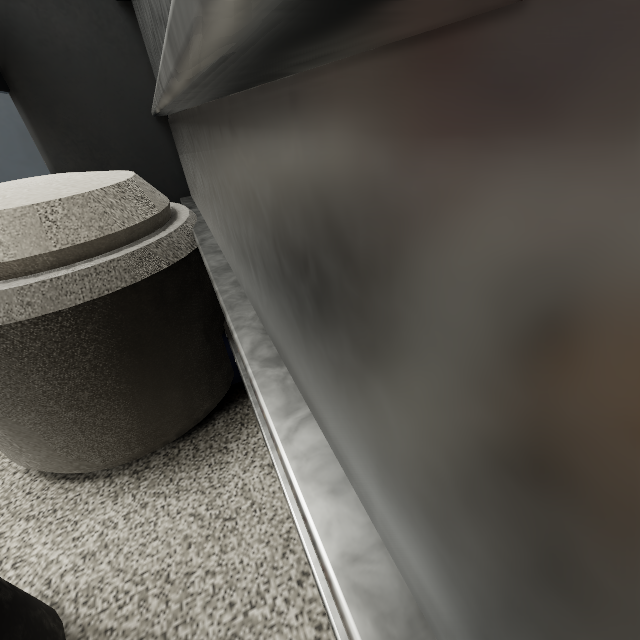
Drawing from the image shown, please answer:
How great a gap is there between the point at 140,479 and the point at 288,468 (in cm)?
124.7

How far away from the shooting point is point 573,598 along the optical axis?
4.87 inches

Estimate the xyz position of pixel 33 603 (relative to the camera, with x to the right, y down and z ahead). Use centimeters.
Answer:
(-79.8, 79.0, 89.6)

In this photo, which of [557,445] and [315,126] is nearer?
[557,445]

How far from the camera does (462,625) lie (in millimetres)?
227

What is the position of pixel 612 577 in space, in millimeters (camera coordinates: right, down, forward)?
(96, 84, 105)

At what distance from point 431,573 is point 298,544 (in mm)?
1029

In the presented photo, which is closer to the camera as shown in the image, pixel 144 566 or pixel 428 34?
pixel 428 34

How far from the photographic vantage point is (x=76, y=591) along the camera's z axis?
3.421 feet

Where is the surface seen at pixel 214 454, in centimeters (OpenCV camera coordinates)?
(-46.4, 59.1, 141.4)

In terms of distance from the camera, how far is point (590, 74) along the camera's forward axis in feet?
0.235

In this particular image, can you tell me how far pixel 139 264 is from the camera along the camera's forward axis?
1.138 meters

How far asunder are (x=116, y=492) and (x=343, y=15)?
1.680 metres

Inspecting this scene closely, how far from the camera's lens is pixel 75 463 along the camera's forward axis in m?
1.300

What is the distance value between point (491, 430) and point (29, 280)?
4.317ft

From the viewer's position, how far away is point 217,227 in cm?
101.4

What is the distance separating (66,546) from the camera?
1158 mm

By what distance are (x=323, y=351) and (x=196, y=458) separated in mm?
1328

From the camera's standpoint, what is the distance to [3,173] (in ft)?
11.561

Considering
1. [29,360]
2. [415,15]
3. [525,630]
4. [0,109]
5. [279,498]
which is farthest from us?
[0,109]

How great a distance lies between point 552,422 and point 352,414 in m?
0.217

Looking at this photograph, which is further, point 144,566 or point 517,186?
point 144,566

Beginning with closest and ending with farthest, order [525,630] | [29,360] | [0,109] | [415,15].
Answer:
[415,15], [525,630], [29,360], [0,109]
